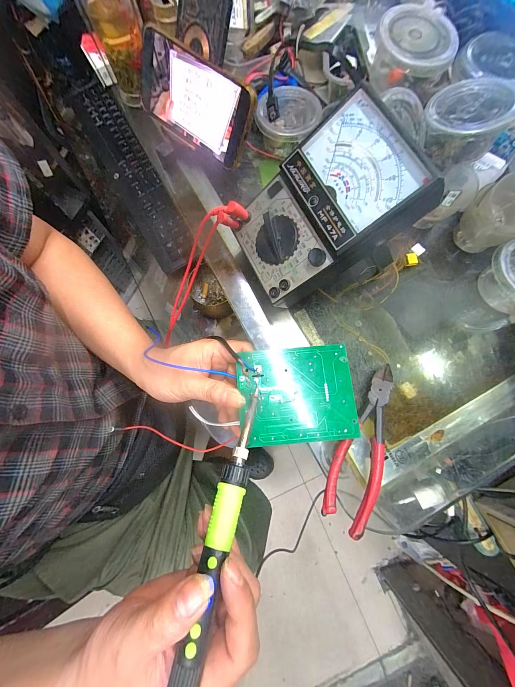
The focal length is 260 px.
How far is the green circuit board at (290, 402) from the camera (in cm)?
25.9
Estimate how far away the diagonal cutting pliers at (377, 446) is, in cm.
25.2
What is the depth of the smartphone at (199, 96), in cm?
30.7
